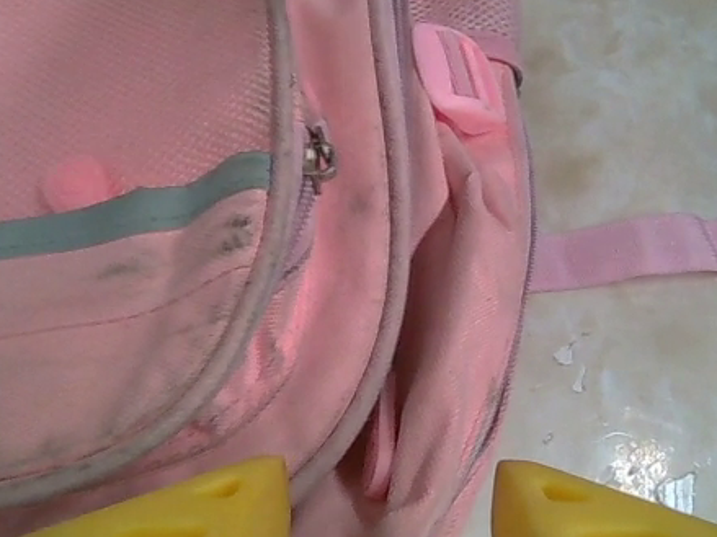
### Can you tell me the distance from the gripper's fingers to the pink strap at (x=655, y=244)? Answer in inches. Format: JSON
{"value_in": 7.9}

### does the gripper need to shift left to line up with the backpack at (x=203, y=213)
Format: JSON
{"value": true}

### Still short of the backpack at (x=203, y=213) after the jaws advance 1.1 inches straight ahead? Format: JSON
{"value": true}

